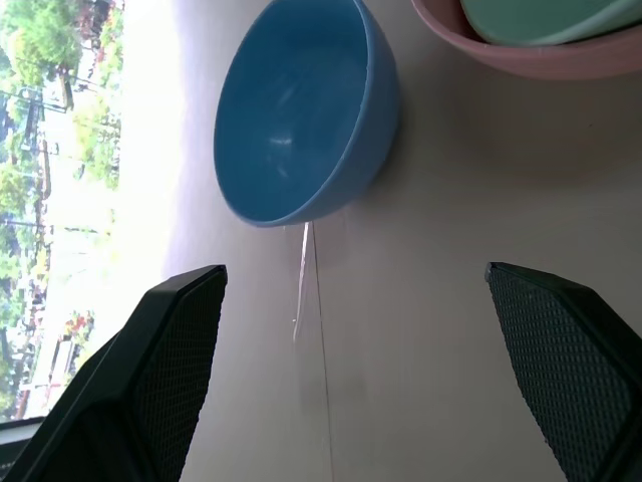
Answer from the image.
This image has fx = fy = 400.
Operator: Is the blue bowl at pixel [302, 111] nearer to the camera than the spot at [218, 314], or the other way round?
[1] the blue bowl at pixel [302, 111]
[2] the spot at [218, 314]
Robot: [2]
Operator: depth of the spot at [172, 151]
[1] 83.2cm
[2] 51.4cm
Robot: [2]
Operator: How far into the scene is the spot at [280, 91], counting from the camera?
[1] 48.7cm
[2] 25.2cm
[3] 93.8cm
Robot: [2]
